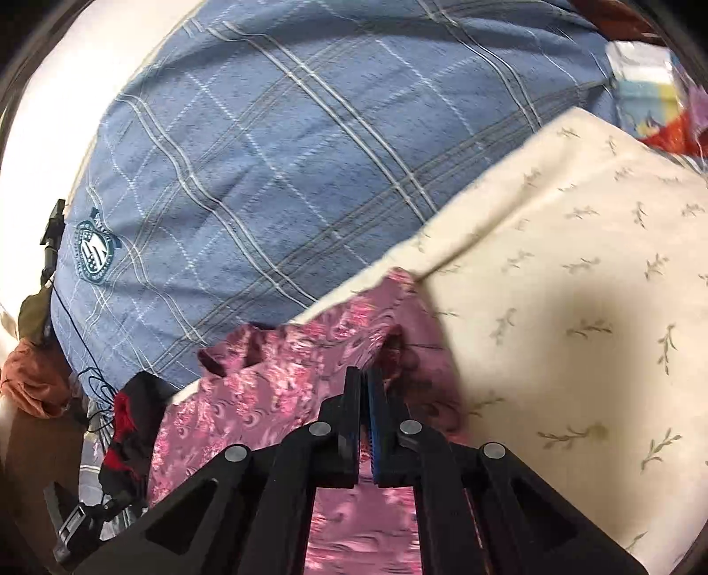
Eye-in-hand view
Input: Say the depth of the cream cloth at <575, 288>. Measure in millimetres.
Output: About 117 millimeters.
Input: distance from camera to the spot at pixel <400, 175>, in millimetres?
Output: About 228 millimeters.
Input: Tell me the distance from the viewpoint to the spot at pixel <454, 324>. Measure in millimetres.
Output: About 163 millimeters.
Input: Find the depth of the spot at pixel <381, 114>. Measure in millimetres.
Output: About 204 millimeters.
Input: Looking at this photo, what's the depth of the spot at pixel <272, 181>, in millimetres?
Output: About 237 millimeters.
Input: the spot at pixel <141, 210> or the spot at pixel <486, 111> nearer to camera
Output: The spot at pixel <486, 111>.
